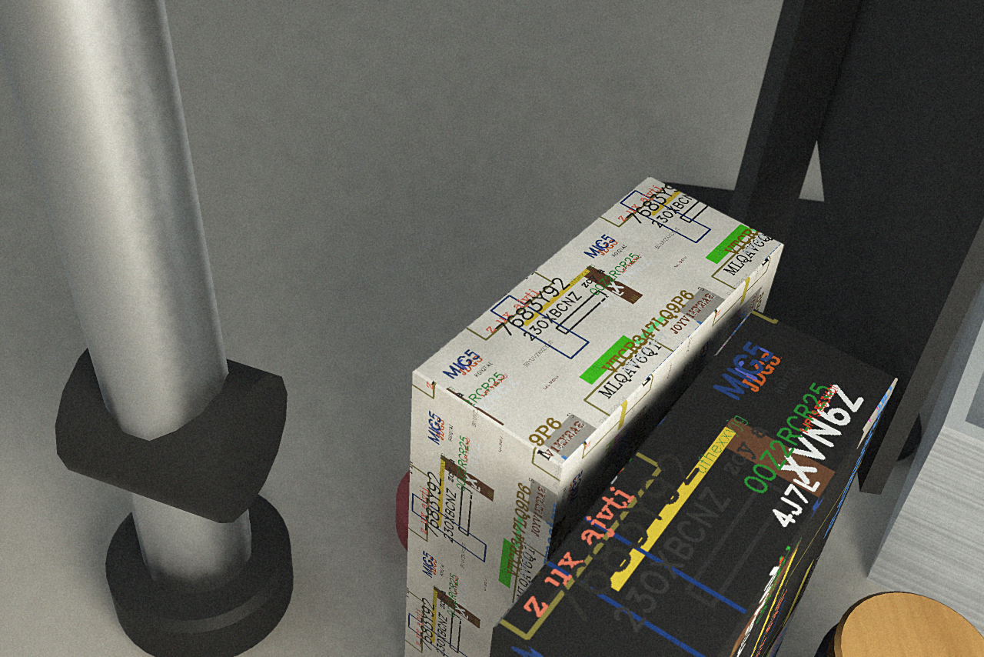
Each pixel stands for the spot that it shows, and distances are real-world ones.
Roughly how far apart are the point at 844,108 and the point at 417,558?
0.966 ft

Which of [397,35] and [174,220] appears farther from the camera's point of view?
[397,35]

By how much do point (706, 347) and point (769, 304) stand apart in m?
0.304

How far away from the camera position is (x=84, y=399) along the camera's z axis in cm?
47.4

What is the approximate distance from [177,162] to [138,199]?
0.056 feet

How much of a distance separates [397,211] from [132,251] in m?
0.409

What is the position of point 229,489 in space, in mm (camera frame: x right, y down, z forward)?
(-104, 64, 484)

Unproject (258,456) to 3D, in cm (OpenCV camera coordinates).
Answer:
(-9.7, 5.3, 50.5)

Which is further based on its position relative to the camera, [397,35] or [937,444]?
[397,35]

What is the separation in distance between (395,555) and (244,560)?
8.5cm

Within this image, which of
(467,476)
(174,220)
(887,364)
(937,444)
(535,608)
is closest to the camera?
(535,608)

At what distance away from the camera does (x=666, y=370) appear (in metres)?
0.428

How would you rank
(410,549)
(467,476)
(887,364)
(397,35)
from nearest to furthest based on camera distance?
(467,476) → (887,364) → (410,549) → (397,35)

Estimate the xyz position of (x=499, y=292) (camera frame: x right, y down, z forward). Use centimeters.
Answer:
(0.4, -2.2, 75.0)

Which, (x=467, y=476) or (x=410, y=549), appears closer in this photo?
(x=467, y=476)

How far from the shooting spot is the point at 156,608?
540mm

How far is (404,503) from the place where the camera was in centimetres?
60.9

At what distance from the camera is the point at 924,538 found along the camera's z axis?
58.0 centimetres

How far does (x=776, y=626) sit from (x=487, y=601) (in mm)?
114

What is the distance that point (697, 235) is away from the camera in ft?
1.550

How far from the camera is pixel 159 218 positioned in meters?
0.393

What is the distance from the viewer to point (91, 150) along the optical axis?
0.365m

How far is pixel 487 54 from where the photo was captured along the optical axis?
0.940 meters
